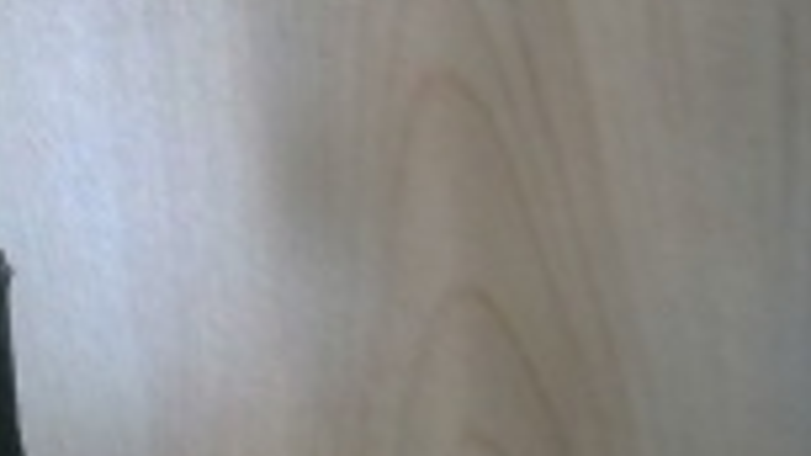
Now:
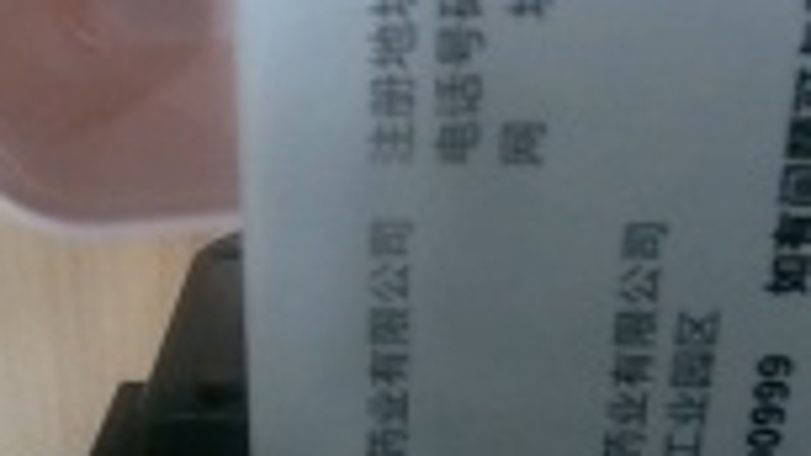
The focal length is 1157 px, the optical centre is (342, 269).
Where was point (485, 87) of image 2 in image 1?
moved
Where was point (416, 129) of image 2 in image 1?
moved
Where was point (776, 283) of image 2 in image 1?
moved
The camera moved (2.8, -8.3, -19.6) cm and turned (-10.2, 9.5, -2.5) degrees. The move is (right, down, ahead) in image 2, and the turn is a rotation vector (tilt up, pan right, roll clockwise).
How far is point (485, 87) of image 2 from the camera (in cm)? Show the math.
Match in image 1: it moved, so can't triangulate
Estimated depth ≈ 6.0 cm
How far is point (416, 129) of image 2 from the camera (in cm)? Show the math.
Match in image 1: it moved, so can't triangulate
Estimated depth ≈ 6.1 cm
